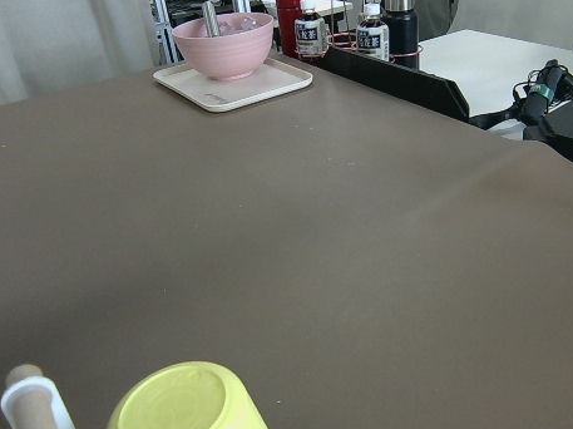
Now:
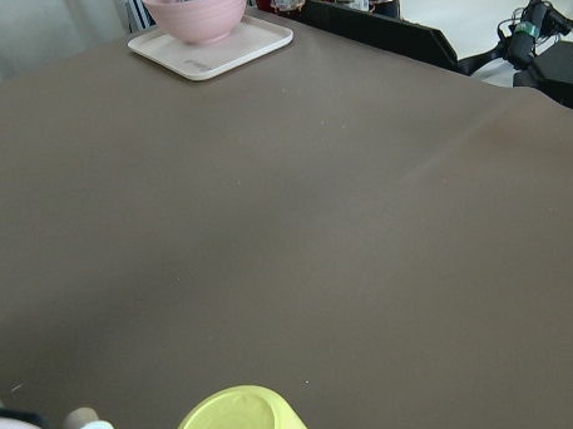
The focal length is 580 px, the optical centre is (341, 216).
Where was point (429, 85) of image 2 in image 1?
[439, 132]
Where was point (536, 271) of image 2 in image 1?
[528, 313]
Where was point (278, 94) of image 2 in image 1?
[291, 129]
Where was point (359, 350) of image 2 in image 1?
[337, 374]
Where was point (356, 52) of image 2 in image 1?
[372, 97]
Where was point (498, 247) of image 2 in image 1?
[492, 287]
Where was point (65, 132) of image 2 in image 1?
[80, 147]
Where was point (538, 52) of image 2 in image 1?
[550, 110]
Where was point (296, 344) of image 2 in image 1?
[274, 362]
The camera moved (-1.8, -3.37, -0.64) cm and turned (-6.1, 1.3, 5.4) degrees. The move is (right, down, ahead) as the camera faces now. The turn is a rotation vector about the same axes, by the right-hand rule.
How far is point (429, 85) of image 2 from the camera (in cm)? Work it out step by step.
Match in image 1: (439, 132)
Lens distortion: small
Corrected for the turn = (439, 132) rotated by (6.1, -1.3, -5.4) degrees = (416, 60)
Parallax in y = 60 - 85 = -25 px
Pixels from centre = 60 - 216 = -156 px
Depth = (focal length * move down - pixels from centre * move ahead) / parallax = (580 * (-3.37) - (-156) * (-0.64)) / (-25) = (-1954.6 - 99.84) / (-25) = -2054.44 / (-25) = 82.2 cm
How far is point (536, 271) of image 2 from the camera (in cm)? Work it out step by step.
Match in image 1: (528, 313)
Lens distortion: small
Corrected for the turn = (528, 313) rotated by (6.1, -1.3, -5.4) degrees = (517, 233)
Parallax in y = 233 - 271 = -38 px
Pixels from centre = 233 - 216 = 17 px
Depth = (focal length * move down - pixels from centre * move ahead) / parallax = (580 * (-3.37) - 17 * (-0.64)) / (-38) = (-1954.6 - (-10.88)) / (-38) = -1943.72 / (-38) = 51.2 cm
